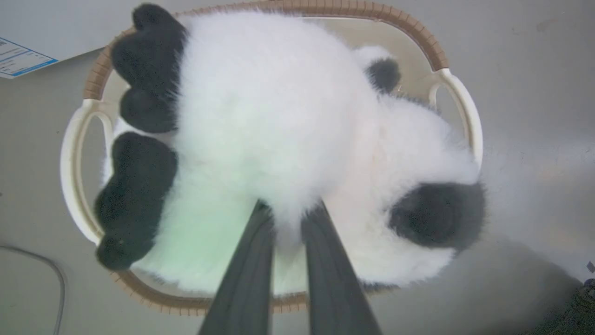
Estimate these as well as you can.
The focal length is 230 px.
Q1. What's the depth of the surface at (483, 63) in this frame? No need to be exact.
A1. around 34cm

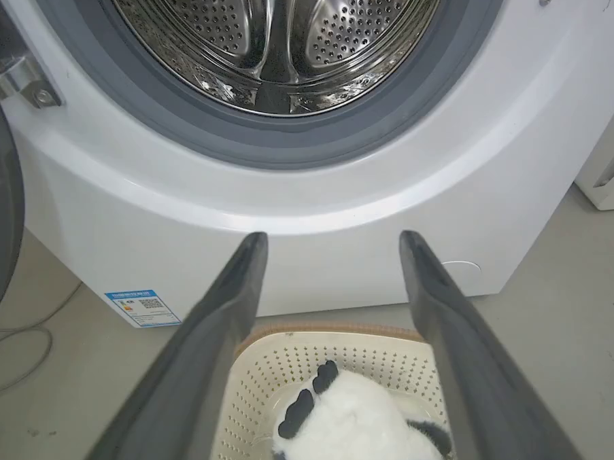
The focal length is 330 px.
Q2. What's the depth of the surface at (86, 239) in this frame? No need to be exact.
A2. around 40cm

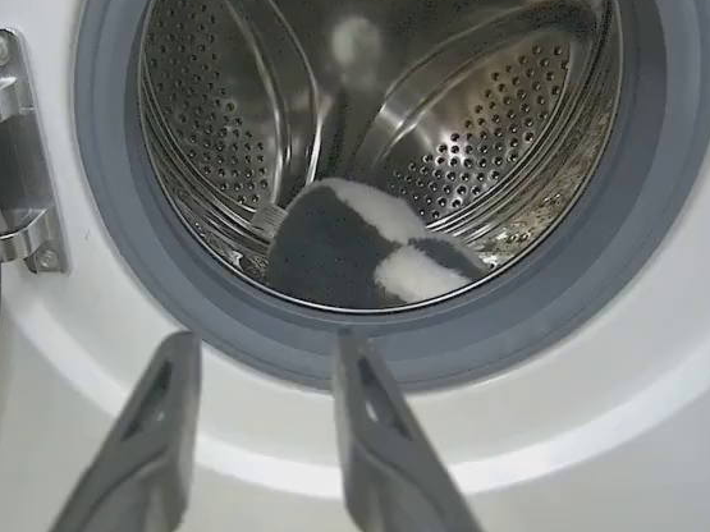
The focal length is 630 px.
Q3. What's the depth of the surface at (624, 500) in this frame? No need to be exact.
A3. around 44cm

